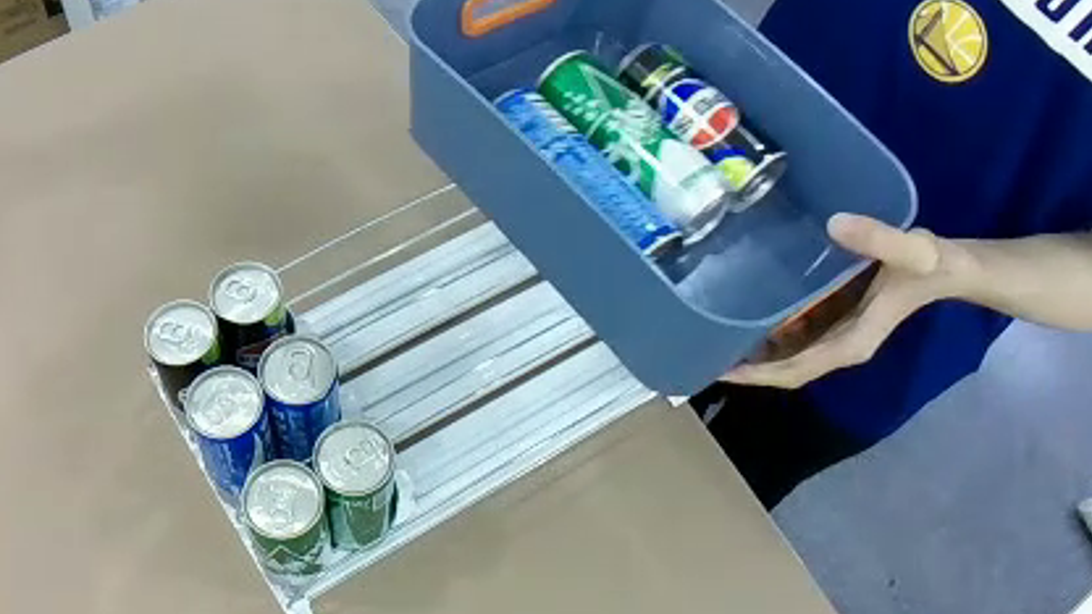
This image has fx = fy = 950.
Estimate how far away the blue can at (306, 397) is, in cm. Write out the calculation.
Real size ≈ 4.6 cm
Opposite edges: (268, 406), (337, 390)
Size in pixels = √((337 − 268)² + (406 − 390)²) = 71 px
Distance from the camera = focal length × real size / size in pixels = 950 × 4.6 / 71 = 61.5 cm
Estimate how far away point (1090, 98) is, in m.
0.50
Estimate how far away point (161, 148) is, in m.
0.84
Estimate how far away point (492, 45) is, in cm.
59.3
